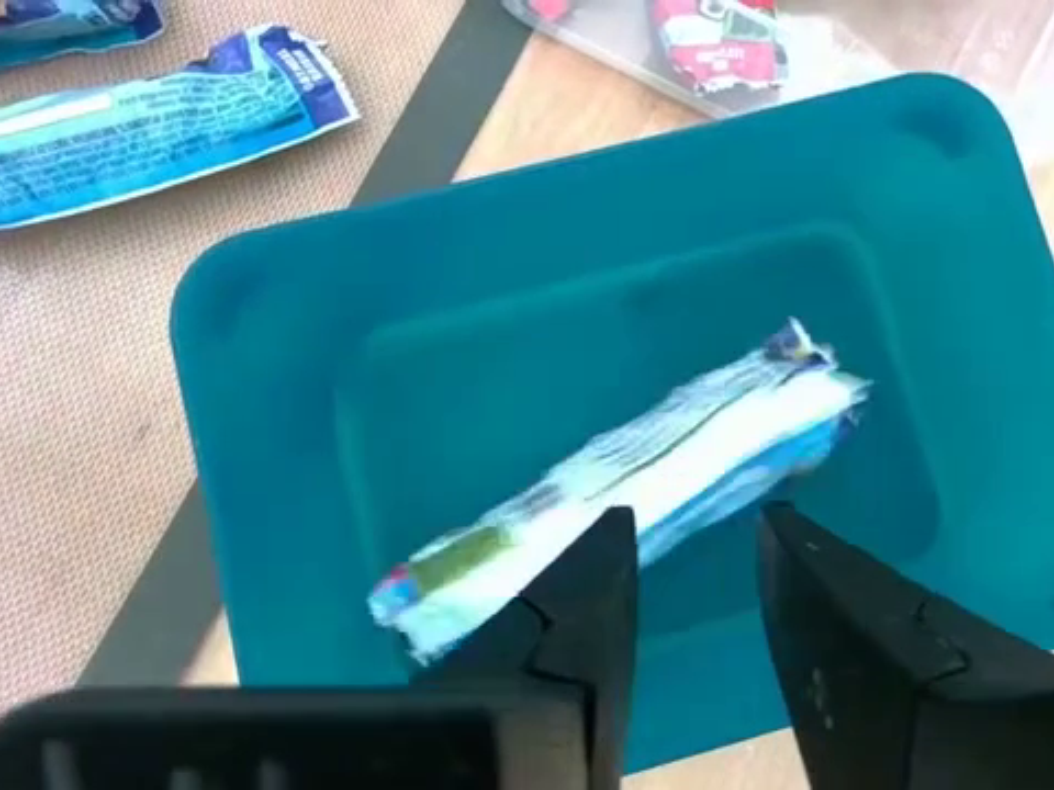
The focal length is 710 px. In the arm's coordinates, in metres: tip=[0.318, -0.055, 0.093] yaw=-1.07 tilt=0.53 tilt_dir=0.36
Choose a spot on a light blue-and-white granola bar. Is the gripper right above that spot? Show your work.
Light blue-and-white granola bar: at (620, 483)
Going straight down, the gripper lands at: (645, 526)
Error right in the picture ≈ -0.007 m
Error up in the picture ≈ 0.011 m
Picture right, in the arm's axes = (cos(yaw), sin(yaw)) = (cos(-1.07), sin(-1.07)) = (0.480, -0.877)
Picture up, in the arm's axes = (-sin(yaw), cos(yaw)) = (0.877, 0.480)
Move = error right * picture right + error up * picture up = -0.007 * (0.480, -0.877) + 0.011 * (0.877, 0.480) = (0.006, 0.011) m
New position = tip + move = (0.318, -0.055) + (0.006, 0.011) = (0.324, -0.044) m
Distance to move = sqrt(0.006^2 + 0.011^2) = 0.013 m
Lined up (within 0.02 m)? 0.013 < 0.02, so yes
